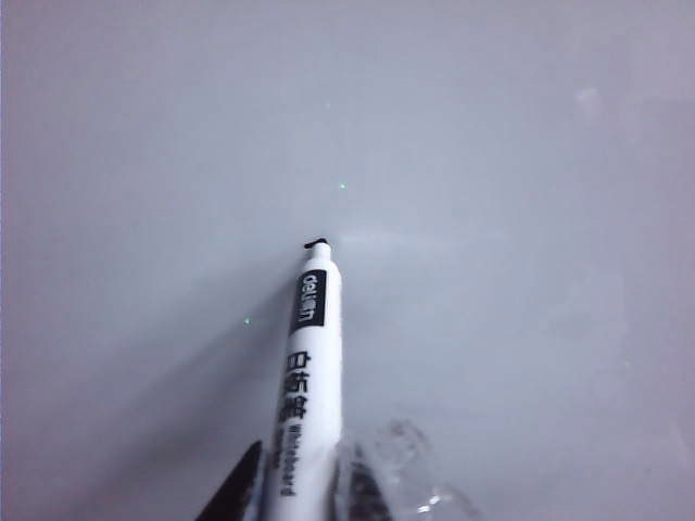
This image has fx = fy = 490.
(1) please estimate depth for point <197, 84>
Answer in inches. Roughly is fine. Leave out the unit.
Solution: 7
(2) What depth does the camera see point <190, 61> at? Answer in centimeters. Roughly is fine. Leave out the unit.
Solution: 17
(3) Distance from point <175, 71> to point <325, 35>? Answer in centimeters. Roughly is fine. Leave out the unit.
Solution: 5
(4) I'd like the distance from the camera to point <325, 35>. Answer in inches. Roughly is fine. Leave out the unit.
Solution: 7
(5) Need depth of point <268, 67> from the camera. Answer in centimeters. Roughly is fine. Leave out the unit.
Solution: 17
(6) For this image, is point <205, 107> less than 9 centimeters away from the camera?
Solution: nope
